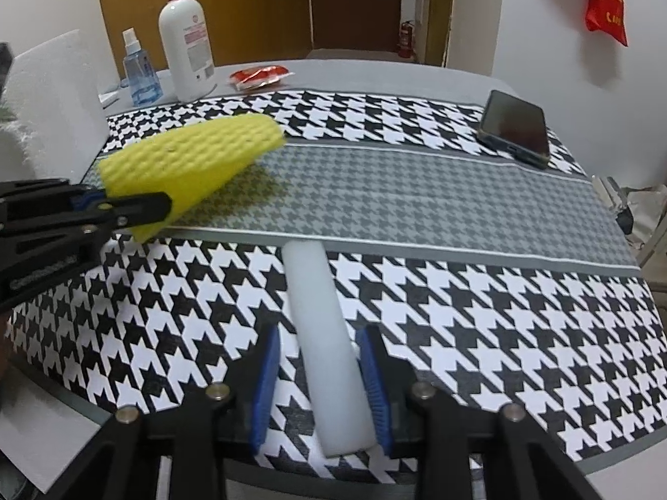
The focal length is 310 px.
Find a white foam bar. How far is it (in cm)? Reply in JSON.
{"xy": [319, 313], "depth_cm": 13.2}
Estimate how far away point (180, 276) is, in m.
0.169
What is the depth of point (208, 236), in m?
0.188
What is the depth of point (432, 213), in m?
0.191
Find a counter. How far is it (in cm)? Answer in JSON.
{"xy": [420, 192], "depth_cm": 20.5}
